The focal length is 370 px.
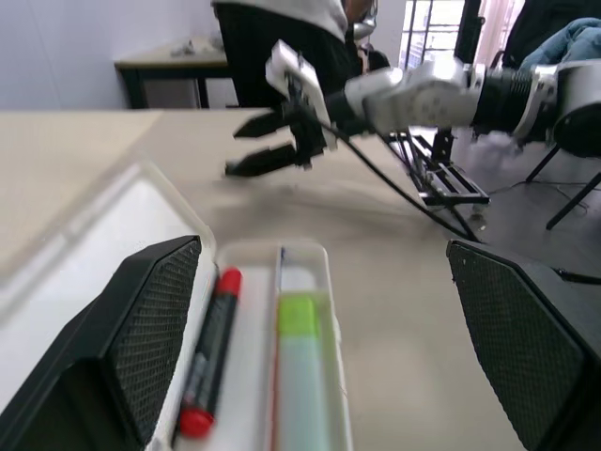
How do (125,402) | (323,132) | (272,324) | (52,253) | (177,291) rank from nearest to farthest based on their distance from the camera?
(125,402), (177,291), (52,253), (272,324), (323,132)

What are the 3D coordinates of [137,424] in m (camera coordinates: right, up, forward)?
(-0.029, -0.035, 0.065)

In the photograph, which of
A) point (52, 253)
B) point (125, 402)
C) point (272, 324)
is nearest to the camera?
point (125, 402)

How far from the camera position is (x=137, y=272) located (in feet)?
0.236

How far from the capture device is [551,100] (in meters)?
0.345

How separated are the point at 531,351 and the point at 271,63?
362 mm

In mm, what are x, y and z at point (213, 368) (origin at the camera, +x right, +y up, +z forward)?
(-52, -84, 222)

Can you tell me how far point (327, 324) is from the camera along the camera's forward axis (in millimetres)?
264

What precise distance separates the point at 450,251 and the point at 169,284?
0.075m

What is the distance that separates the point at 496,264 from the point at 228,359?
0.667 ft

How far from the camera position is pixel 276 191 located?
0.441 meters

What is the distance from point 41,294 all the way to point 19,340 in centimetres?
2.3

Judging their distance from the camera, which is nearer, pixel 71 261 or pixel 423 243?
pixel 71 261

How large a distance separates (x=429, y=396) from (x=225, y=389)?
0.122 metres

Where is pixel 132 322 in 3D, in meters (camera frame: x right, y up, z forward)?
(-0.028, -0.016, 0.063)

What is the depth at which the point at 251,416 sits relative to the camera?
0.689 feet

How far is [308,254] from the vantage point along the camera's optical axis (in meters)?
0.329

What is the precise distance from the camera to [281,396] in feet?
0.711

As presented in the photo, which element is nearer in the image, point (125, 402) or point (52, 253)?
point (125, 402)

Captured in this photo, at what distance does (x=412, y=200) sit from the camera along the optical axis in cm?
40.1

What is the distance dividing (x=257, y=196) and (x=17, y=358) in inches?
12.02

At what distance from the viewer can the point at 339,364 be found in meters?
0.237

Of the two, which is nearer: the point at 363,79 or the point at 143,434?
the point at 143,434
